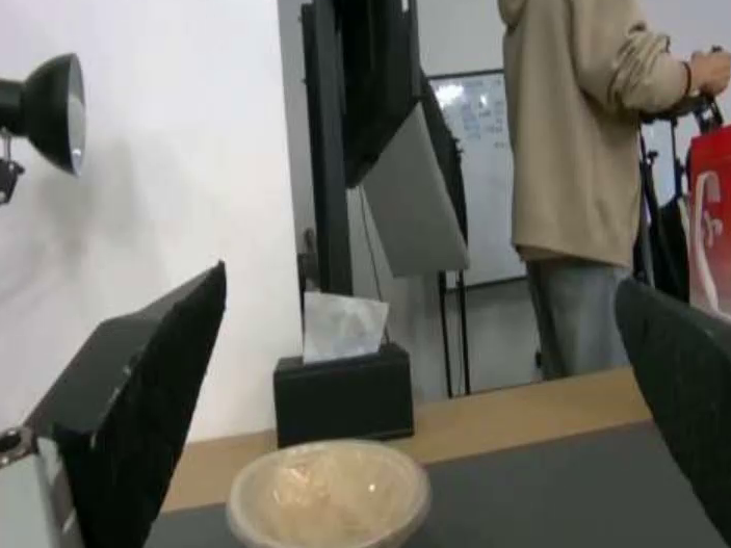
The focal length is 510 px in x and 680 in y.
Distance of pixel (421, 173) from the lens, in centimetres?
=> 189.0
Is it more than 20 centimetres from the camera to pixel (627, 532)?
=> Yes
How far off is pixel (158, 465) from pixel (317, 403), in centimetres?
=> 63.0
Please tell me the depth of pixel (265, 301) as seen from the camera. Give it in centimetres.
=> 88.6
